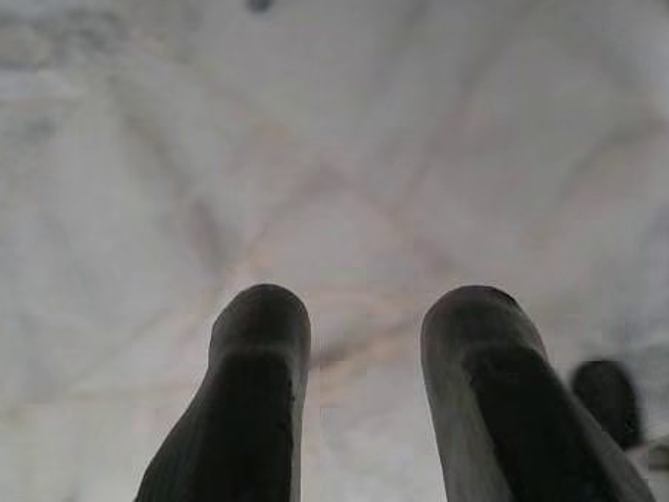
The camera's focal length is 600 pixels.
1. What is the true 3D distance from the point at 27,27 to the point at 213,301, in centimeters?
43.2 centimeters
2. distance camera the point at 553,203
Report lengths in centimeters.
62.0 centimeters
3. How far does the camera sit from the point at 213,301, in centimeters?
67.2 centimeters
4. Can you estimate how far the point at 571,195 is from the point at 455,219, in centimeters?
11.6 centimeters
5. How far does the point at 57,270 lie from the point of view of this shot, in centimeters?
71.7 centimeters
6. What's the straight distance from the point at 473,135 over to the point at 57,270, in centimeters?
50.1 centimeters
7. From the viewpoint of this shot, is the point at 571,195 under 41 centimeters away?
nope
